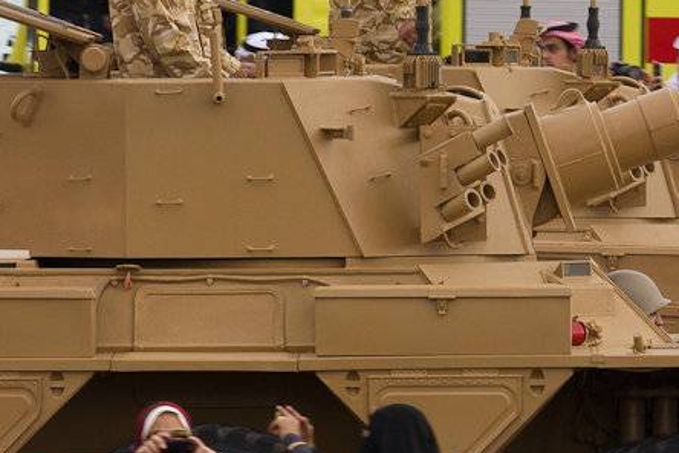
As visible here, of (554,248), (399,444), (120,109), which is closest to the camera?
(399,444)

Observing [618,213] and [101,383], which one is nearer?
[101,383]

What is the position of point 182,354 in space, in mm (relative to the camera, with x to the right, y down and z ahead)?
(-623, 507, 23142)

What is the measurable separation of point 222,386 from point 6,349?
3.01 ft

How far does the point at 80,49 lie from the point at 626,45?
15.0 metres

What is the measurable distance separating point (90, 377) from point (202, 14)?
67.8 inches

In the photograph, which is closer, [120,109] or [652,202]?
[120,109]

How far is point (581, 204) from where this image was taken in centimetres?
2821

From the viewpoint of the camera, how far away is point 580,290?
24491mm

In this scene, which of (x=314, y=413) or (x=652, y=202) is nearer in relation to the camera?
(x=314, y=413)

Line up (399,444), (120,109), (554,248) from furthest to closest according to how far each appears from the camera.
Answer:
(554,248), (120,109), (399,444)

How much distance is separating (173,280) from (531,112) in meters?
1.67

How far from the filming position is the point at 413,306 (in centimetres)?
2313

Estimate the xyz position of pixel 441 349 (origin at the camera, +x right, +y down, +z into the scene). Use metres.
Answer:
(0.40, 0.49, 23.19)

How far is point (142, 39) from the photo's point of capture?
23726 millimetres

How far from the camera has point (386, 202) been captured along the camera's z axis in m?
23.9

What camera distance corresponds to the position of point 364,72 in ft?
85.3

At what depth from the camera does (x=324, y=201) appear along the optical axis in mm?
23578

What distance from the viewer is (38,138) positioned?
23.6 m

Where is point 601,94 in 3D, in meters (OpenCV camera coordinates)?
(1.33, -0.67, 29.53)

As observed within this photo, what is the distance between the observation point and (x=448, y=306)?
23145mm

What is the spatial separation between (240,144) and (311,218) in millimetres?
421

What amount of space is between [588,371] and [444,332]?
83 centimetres
